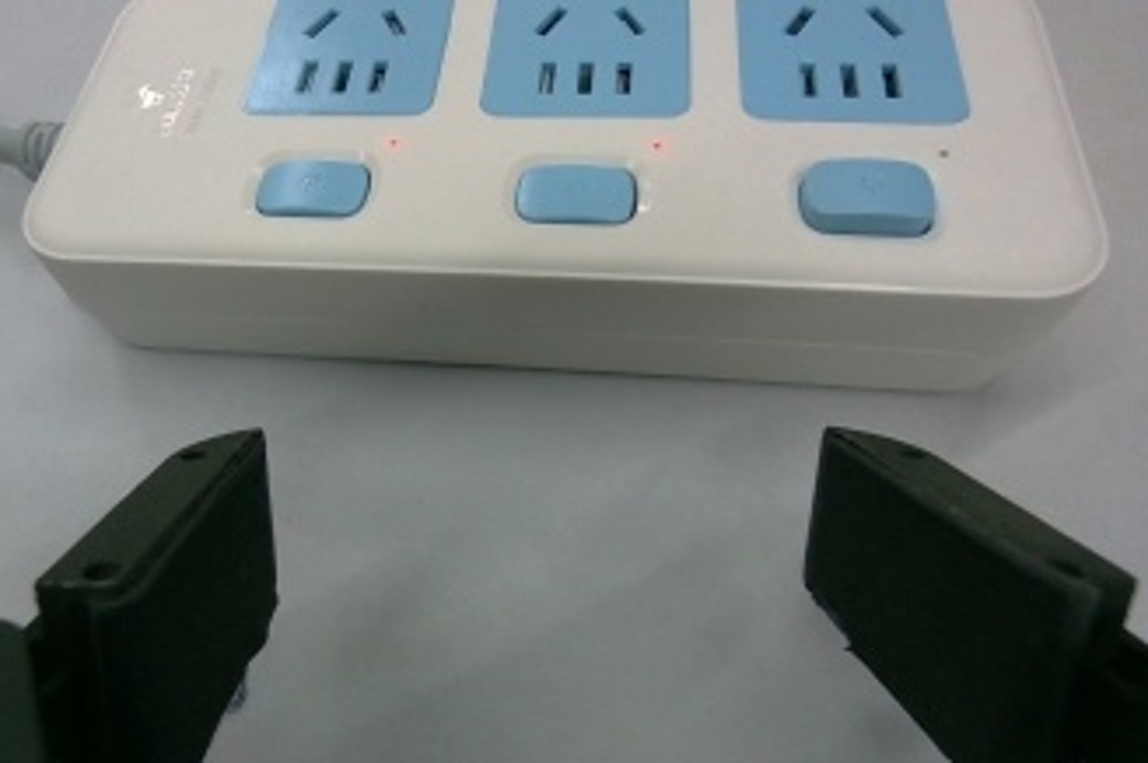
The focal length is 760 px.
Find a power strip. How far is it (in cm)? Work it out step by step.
Location: (565, 180)
Endpoints: (33, 194), (1093, 194)
Size in pixels = 1093 − 33 = 1060 px
True size ≈ 16.5 cm
Depth = focal length × true size ÷ size in pixels = 760 × 16.5 ÷ 1060 = 11.8 cm
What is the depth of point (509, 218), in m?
0.12
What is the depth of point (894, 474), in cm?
8.1
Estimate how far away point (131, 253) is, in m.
0.12
